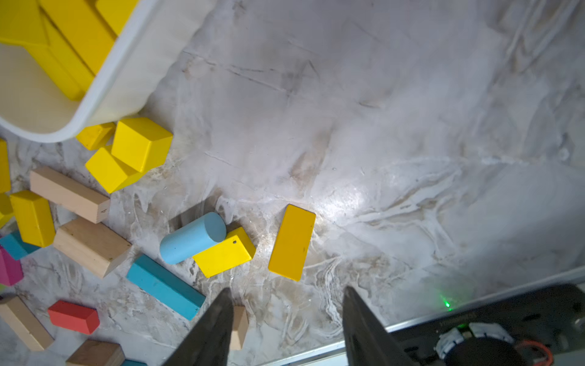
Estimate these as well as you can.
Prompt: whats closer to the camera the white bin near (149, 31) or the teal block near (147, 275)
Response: white bin

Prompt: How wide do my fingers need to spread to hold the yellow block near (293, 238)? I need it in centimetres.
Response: 2.9

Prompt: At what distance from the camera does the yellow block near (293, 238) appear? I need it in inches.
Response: 7.2

